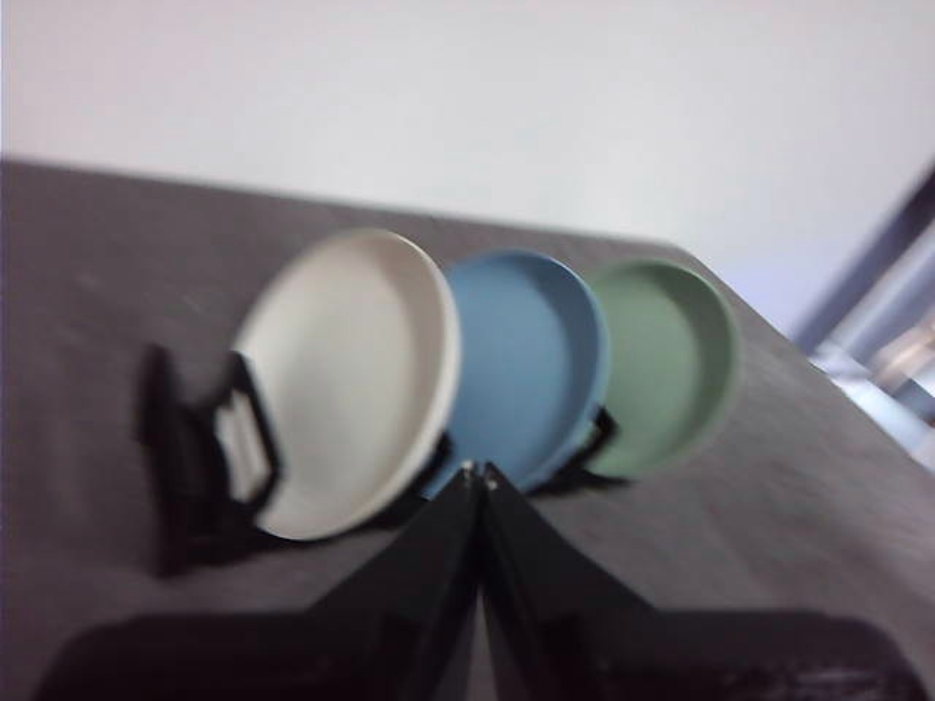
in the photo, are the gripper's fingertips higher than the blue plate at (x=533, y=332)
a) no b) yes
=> a
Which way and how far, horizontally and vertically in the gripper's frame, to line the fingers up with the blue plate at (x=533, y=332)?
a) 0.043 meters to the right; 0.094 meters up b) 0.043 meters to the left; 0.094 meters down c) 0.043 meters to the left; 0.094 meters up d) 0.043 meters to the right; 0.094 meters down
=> d
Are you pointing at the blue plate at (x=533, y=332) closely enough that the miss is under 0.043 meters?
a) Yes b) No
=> b
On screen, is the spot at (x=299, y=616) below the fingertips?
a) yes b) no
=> a
